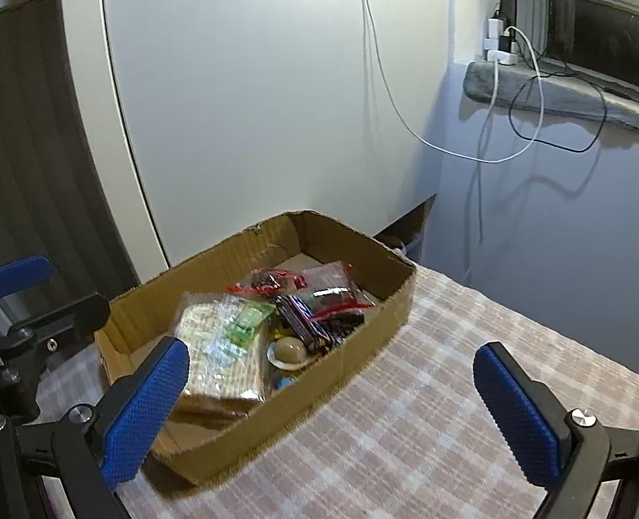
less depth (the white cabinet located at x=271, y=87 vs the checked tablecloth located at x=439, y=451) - the checked tablecloth
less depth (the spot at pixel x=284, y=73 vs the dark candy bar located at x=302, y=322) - the dark candy bar located at x=302, y=322
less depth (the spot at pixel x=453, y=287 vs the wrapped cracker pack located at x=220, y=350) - the wrapped cracker pack located at x=220, y=350
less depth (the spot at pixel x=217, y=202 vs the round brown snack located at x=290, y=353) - the round brown snack located at x=290, y=353
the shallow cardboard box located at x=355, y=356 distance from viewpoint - 11 in
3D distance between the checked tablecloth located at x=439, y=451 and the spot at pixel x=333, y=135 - 17 in
